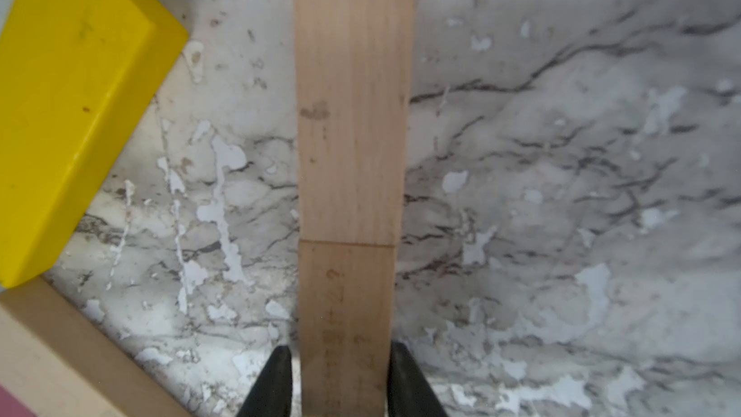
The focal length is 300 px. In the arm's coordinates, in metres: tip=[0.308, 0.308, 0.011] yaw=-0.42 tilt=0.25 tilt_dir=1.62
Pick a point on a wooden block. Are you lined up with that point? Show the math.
Wooden block: at (32, 341)
Spot straight below the gripper: (332, 365)
Gap right in the image ≈ -0.095 m
Gap up in the image ≈ 0.005 m
Image right, in the arm's axes = (cos(yaw), sin(yaw)) = (cos(-0.42), sin(-0.42)) = (0.913, -0.408)
Image up, in the arm's axes = (-sin(yaw), cos(yaw)) = (0.408, 0.913)
Move = gap right × image right + gap up × image up = -0.095 × (0.913, -0.408) + 0.005 × (0.408, 0.913) = (-0.085, 0.043) m
Goal = tip + move = (0.308, 0.308) + (-0.085, 0.043) = (0.223, 0.351) m
Length of the move = √((-0.085)² + 0.043²) = 0.095 m
Lined up (within 0.02 m)? 0.095 ≥ 0.02, so no
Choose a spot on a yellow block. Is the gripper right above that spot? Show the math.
Yellow block: at (92, 40)
Spot straight below the gripper: (332, 365)
Gap right in the image ≈ -0.053 m
Gap up in the image ≈ 0.086 m
Image right, in the arm's axes = (cos(yaw), sin(yaw)) = (cos(-0.42), sin(-0.42)) = (0.913, -0.408)
Image up, in the arm's axes = (-sin(yaw), cos(yaw)) = (0.408, 0.913)
Move = gap right × image right + gap up × image up = -0.053 × (0.913, -0.408) + 0.086 × (0.408, 0.913) = (-0.013, 0.100) m
Goal = tip + move = (0.308, 0.308) + (-0.013, 0.100) = (0.295, 0.408) m
Length of the move = √((-0.013)² + 0.100²) = 0.101 m
Lined up (within 0.02 m)? 0.101 ≥ 0.02, so no
